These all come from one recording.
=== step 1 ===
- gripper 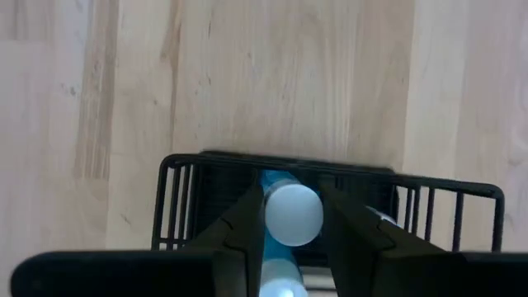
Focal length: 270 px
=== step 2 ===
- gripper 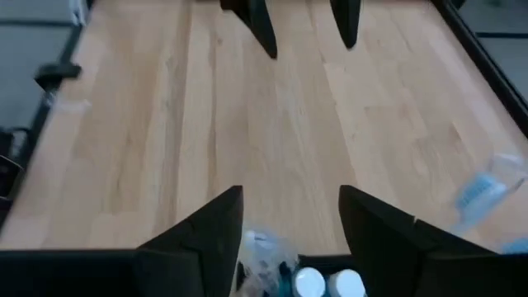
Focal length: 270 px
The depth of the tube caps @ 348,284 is 19.8 centimeters.
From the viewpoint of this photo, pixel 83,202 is 31.3 centimeters away.
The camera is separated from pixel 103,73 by 41.7 centimeters.
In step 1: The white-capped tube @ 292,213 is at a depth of 9.3 centimeters.
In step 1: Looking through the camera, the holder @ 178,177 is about 20.1 centimeters away.
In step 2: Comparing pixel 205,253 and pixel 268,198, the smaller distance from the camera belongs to pixel 205,253.
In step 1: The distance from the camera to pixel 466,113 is 22.0 centimeters.
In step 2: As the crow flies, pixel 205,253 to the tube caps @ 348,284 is 17.5 centimeters.
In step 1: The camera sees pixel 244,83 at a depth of 20.8 centimeters.
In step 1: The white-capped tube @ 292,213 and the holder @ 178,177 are 13.2 centimeters apart.
